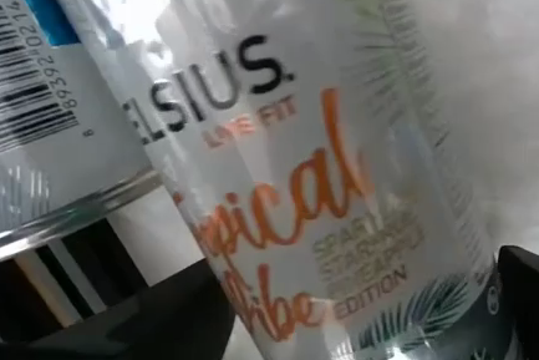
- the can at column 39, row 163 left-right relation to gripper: left
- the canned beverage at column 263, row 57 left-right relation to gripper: left
